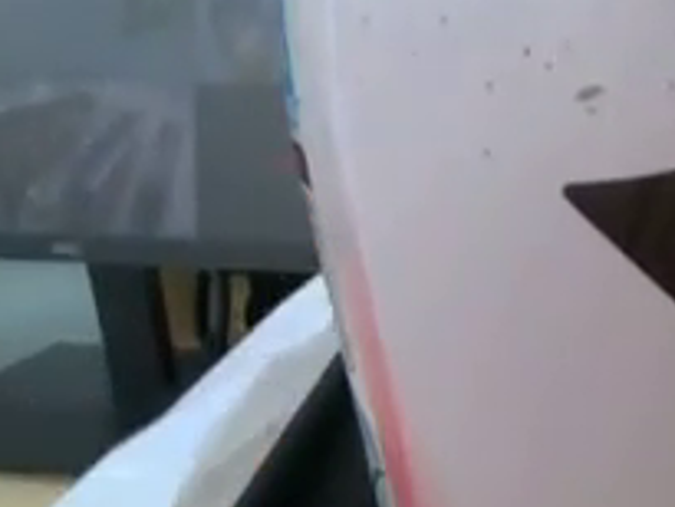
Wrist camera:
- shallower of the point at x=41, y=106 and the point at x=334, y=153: the point at x=334, y=153
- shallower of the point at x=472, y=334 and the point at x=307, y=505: the point at x=472, y=334
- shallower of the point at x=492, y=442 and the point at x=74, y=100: the point at x=492, y=442
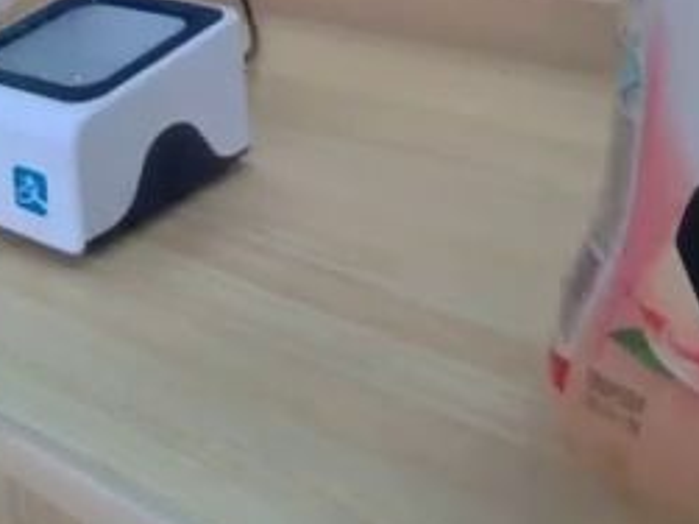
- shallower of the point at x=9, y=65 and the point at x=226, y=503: the point at x=226, y=503
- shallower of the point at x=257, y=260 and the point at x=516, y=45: the point at x=257, y=260
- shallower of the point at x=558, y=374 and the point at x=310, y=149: the point at x=558, y=374
